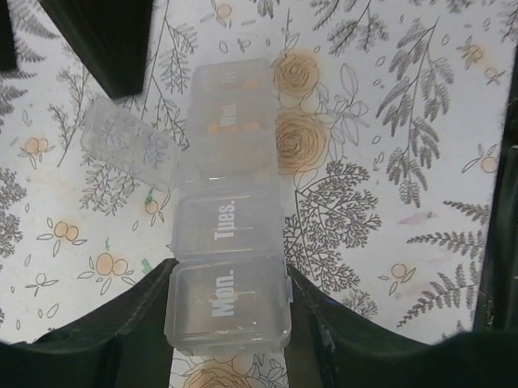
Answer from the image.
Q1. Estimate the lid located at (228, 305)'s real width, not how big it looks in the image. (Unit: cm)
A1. Around 3.8 centimetres.

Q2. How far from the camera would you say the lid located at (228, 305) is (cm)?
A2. Around 11.0 centimetres.

